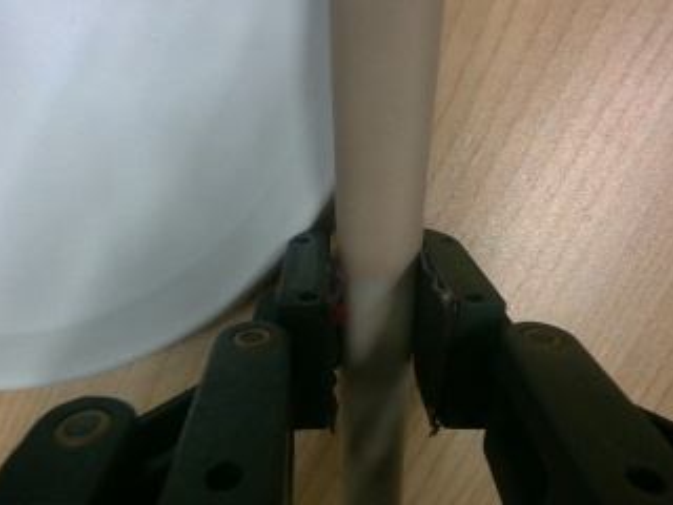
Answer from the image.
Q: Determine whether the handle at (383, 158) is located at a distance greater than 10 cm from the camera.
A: nope
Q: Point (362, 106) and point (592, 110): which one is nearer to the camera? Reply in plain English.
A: Point (362, 106), I think.
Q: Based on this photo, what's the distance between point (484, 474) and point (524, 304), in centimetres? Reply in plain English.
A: Around 4.4 cm.
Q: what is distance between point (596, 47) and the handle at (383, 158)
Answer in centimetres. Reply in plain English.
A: The distance is about 6.9 cm.
